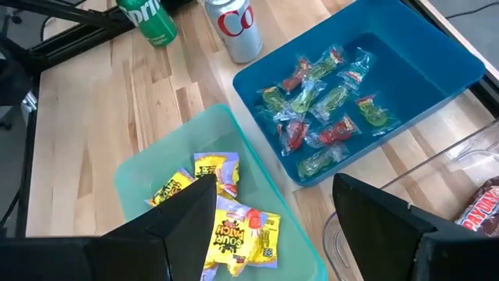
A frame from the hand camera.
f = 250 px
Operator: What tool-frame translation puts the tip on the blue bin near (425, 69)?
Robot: Right 23.1cm / up 2.4cm / forward 27.3cm
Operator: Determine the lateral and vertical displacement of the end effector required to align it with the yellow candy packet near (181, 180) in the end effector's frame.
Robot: Left 11.8cm / down 13.0cm
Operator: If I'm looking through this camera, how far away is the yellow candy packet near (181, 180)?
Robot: 37.2cm
